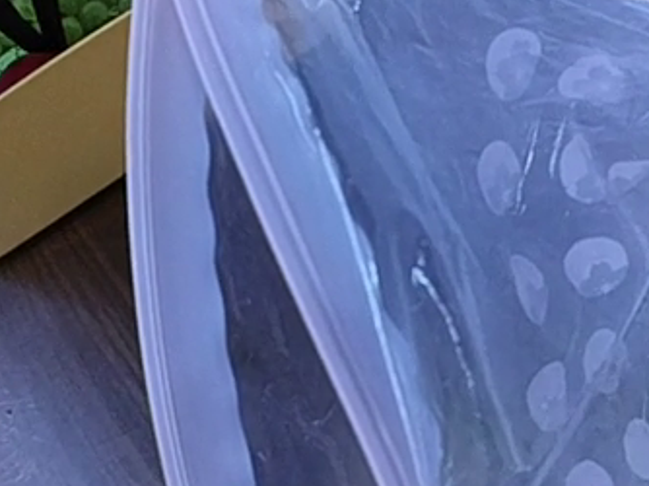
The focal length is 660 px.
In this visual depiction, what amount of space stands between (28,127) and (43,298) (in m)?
0.105

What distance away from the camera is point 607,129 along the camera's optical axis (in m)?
0.321

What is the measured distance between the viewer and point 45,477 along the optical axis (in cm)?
29.1

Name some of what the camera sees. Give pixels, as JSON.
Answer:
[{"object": "pinkish zipper", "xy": [278, 226]}]

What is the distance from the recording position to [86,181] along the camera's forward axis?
32.2cm

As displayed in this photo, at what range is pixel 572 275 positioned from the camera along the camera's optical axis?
29.6 cm

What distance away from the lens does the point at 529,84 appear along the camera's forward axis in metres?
0.334

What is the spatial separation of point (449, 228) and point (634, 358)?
0.108 meters

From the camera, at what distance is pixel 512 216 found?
0.306 m

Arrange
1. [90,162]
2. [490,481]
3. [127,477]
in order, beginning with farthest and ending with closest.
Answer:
[90,162] → [127,477] → [490,481]

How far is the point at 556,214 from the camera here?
0.306 meters

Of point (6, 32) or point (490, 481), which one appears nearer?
point (490, 481)

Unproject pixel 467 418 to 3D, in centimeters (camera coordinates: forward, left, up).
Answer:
(27.3, -6.1, -7.6)

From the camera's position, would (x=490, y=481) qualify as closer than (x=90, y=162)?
Yes

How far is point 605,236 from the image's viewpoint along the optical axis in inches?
11.85

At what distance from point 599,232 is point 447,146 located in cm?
8.6

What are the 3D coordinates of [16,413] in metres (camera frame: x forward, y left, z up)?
(0.304, 0.159, -0.084)
